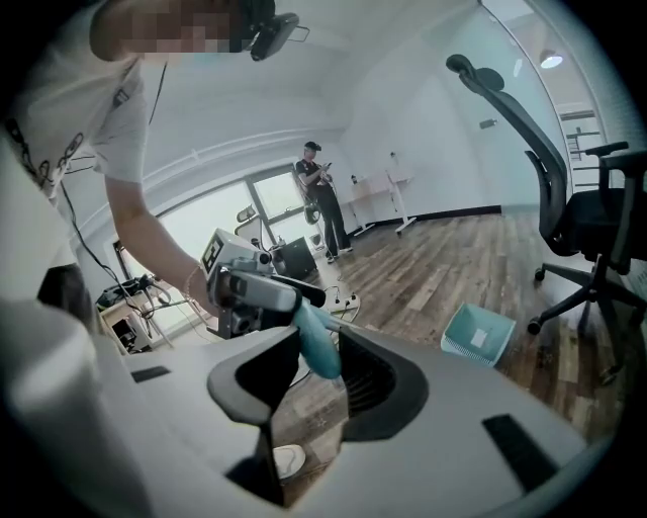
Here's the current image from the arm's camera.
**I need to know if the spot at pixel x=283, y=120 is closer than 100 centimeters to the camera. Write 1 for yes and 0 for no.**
0

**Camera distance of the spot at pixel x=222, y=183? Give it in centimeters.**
217.6 centimeters

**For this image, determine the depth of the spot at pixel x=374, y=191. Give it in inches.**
80.5 inches

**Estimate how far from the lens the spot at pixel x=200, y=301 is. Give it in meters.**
0.212 meters

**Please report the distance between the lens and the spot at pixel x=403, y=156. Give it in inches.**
74.7 inches

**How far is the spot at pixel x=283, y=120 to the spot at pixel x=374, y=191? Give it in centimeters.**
207.6 centimeters

